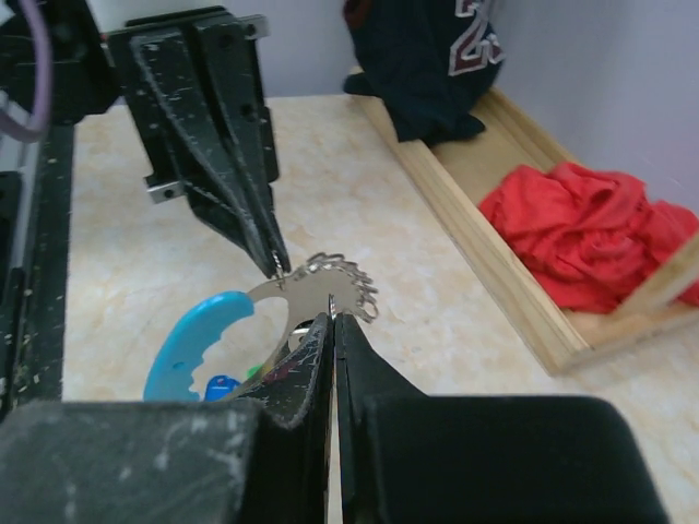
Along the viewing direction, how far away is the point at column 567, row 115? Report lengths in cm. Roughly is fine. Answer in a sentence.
The point at column 567, row 115 appears at a camera distance of 66 centimeters.
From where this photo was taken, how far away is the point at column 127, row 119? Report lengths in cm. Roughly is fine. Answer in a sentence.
The point at column 127, row 119 lies at roughly 61 centimeters from the camera.
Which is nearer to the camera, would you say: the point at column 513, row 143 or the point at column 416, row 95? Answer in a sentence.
Comparing the point at column 513, row 143 and the point at column 416, row 95, the smaller distance from the camera belongs to the point at column 416, row 95.
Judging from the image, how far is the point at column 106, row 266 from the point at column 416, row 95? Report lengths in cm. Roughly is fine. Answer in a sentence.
distance from the point at column 106, row 266 to the point at column 416, row 95 is roughly 42 centimeters
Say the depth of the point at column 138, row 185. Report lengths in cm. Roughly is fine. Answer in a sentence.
The photo places the point at column 138, row 185 at a depth of 53 centimeters.
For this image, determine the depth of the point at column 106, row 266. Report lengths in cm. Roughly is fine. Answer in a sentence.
The estimated depth of the point at column 106, row 266 from the camera is 44 centimeters.
